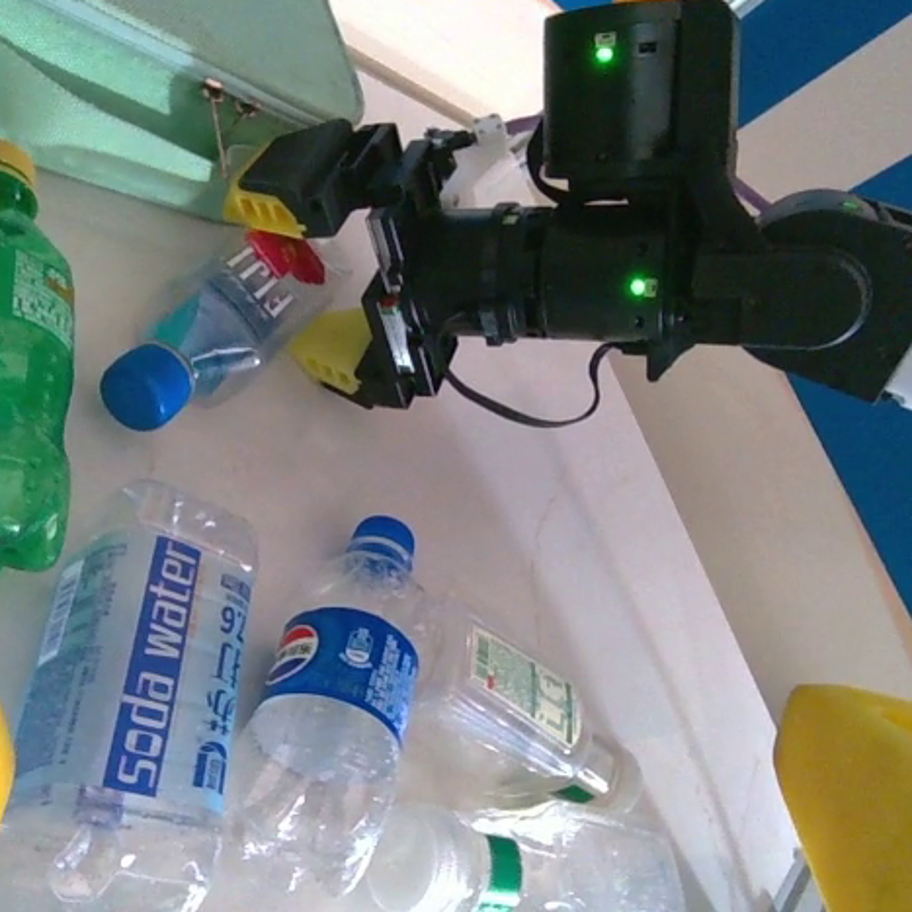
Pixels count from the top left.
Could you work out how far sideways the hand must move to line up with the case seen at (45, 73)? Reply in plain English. Something like 13.3 centimetres left.
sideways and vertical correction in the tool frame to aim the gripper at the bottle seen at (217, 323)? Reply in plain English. It's 7.3 centimetres left and 2.6 centimetres down.
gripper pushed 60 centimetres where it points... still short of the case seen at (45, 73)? no
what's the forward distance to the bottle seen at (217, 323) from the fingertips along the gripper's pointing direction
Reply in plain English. It's 25.2 centimetres.
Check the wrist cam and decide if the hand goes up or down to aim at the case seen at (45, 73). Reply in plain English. The answer is up.
